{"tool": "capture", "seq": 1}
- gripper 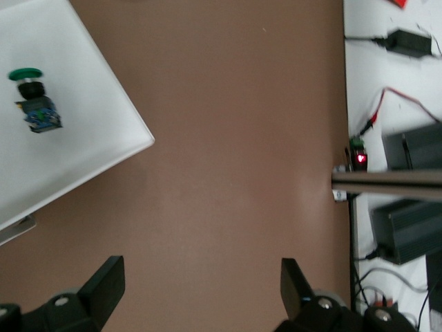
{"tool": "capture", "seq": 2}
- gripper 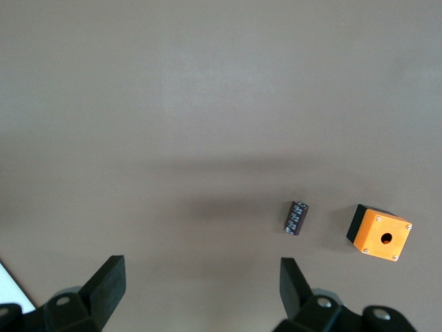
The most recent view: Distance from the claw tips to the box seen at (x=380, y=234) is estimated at 438 mm.
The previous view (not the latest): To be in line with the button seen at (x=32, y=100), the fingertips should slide 228 mm to the left.
